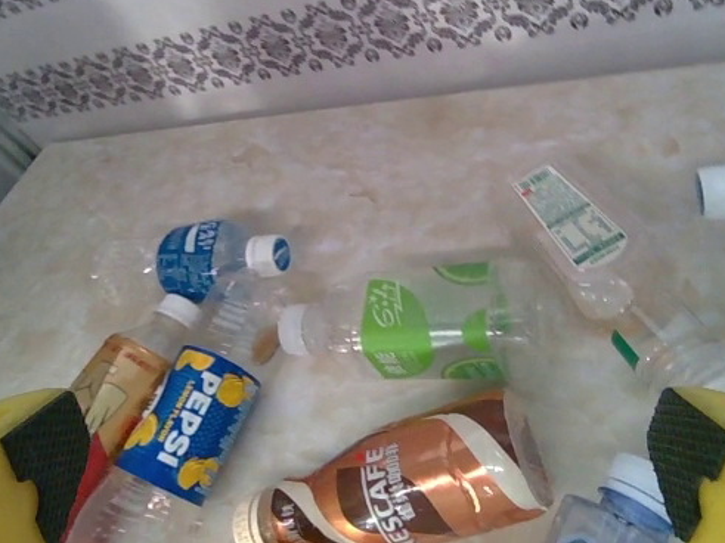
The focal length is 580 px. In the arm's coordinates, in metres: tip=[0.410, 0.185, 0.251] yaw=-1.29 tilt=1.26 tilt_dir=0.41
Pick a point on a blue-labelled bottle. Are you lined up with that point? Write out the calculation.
Blue-labelled bottle: at (626, 517)
Where the gripper would land, going straight down: below the image
Offset right in the image ≈ 0.035 m
Offset up in the image ≈ 0.034 m
Image right, in the arm's axes = (cos(yaw), sin(yaw)) = (cos(-1.29), sin(-1.29)) = (0.277, -0.961)
Image up, in the arm's axes = (-sin(yaw), cos(yaw)) = (0.961, 0.277)
Move = offset right × image right + offset up × image up = 0.035 × (0.277, -0.961) + 0.034 × (0.961, 0.277) = (0.042, -0.024) m
New position = tip + move = (0.410, 0.185) + (0.042, -0.024) = (0.452, 0.161) m
Distance to move = √(0.042² + (-0.024)²) = 0.048 m
Lined up (within 0.02 m)? 0.048 ≥ 0.02, so no
